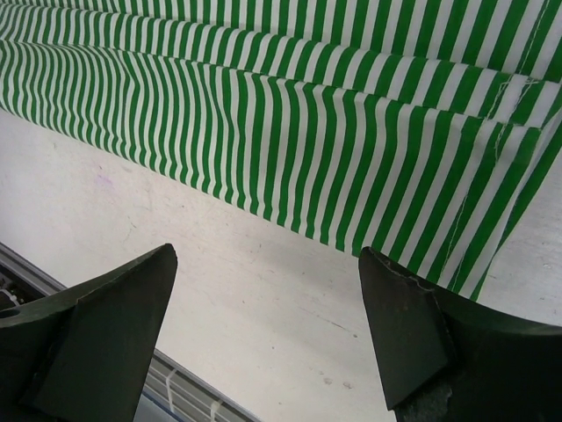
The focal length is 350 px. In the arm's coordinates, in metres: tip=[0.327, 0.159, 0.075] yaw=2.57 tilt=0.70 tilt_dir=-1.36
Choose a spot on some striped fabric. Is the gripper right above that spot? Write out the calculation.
Striped fabric: at (325, 122)
Spot straight below the gripper: (323, 210)
Error right in the picture: about 0.000 m
Error up in the picture: about 0.050 m
Picture right, in the arm's axes = (cos(yaw), sin(yaw)) = (cos(2.57), sin(2.57)) = (-0.841, 0.541)
Picture up, in the arm's axes = (-sin(yaw), cos(yaw)) = (-0.541, -0.841)
Move = error right * picture right + error up * picture up = 0.000 * (-0.841, 0.541) + 0.050 * (-0.541, -0.841) = (-0.027, -0.042) m
Goal = tip + move = (0.327, 0.159) + (-0.027, -0.042) = (0.300, 0.117) m
Length of the move = sqrt((-0.027)^2 + (-0.042)^2) = 0.050 m
Lined up (within 0.02 m)? 0.050 >= 0.02, so no
